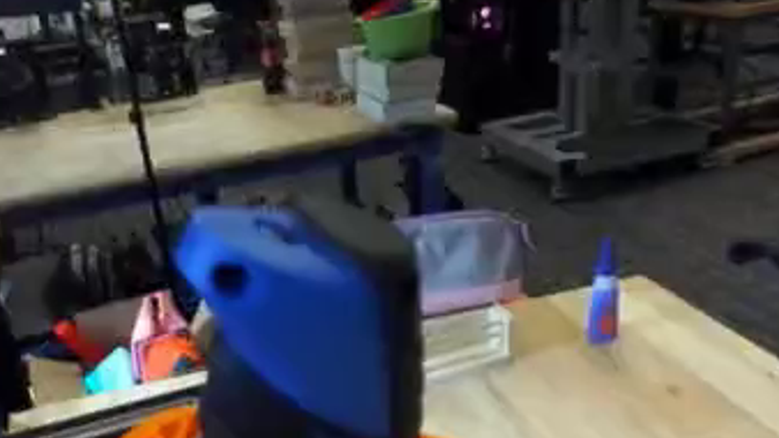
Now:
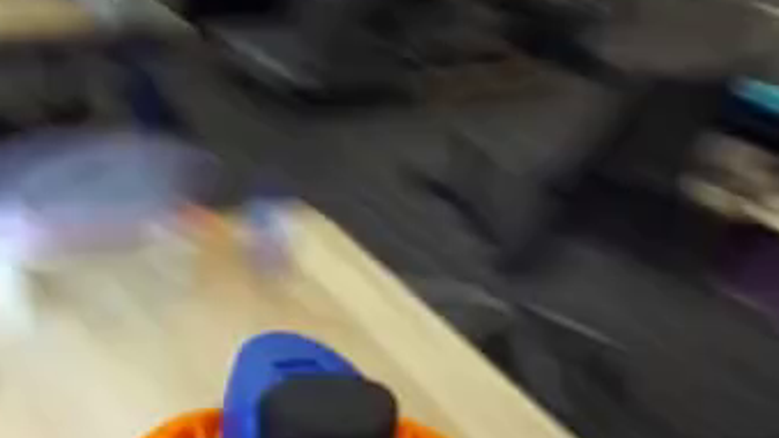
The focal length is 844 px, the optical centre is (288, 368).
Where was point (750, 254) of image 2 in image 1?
out of view
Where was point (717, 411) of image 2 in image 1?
out of view
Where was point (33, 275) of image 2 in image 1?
hidden
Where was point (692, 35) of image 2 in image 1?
out of view
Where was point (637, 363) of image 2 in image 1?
out of view
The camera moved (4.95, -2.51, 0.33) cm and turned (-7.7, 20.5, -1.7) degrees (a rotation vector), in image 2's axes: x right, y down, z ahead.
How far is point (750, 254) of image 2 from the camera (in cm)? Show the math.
Match in image 1: out of view, so can't triangulate
Estimated depth ≈ 307.8 cm
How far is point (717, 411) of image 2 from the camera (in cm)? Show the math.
Match in image 1: out of view, so can't triangulate
Estimated depth ≈ 246.4 cm
